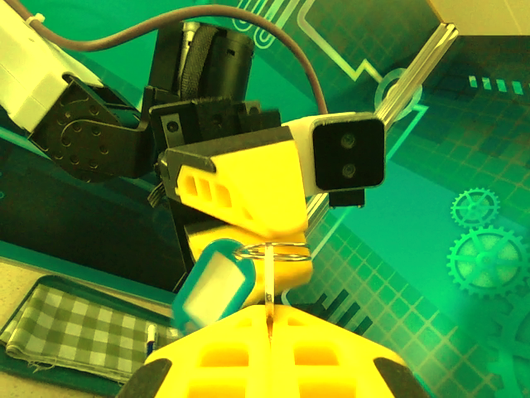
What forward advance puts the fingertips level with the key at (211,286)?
3.5cm.
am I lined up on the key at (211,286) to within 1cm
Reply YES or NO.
NO.
